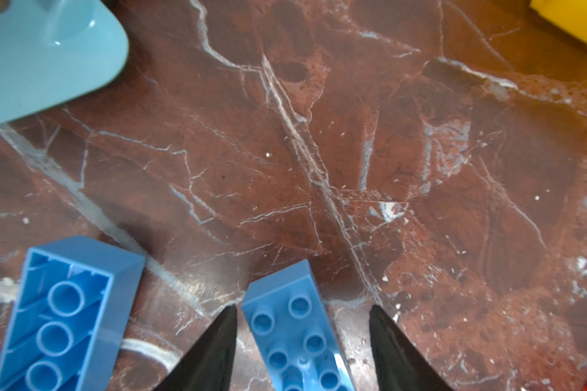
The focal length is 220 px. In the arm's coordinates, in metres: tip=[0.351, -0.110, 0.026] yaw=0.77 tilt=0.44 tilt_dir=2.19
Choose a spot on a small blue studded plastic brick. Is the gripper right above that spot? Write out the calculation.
Small blue studded plastic brick: at (295, 338)
Where the gripper would land: (302, 317)
Gap right in the picture ≈ -0.003 m
Gap up in the picture ≈ -0.006 m
Picture right, in the arm's axes = (cos(yaw), sin(yaw)) = (cos(0.77), sin(0.77)) = (0.718, 0.696)
Picture up, in the arm's axes = (-sin(yaw), cos(yaw)) = (-0.696, 0.718)
Move = gap right × picture right + gap up × picture up = -0.003 × (0.718, 0.696) + (-0.006) × (-0.696, 0.718) = (0.002, -0.006) m
Goal = tip + move = (0.351, -0.110) + (0.002, -0.006) = (0.353, -0.116) m
Distance to move = √(0.002² + (-0.006)²) = 0.006 m
Lined up (within 0.02 m)? 0.006 < 0.02, so yes
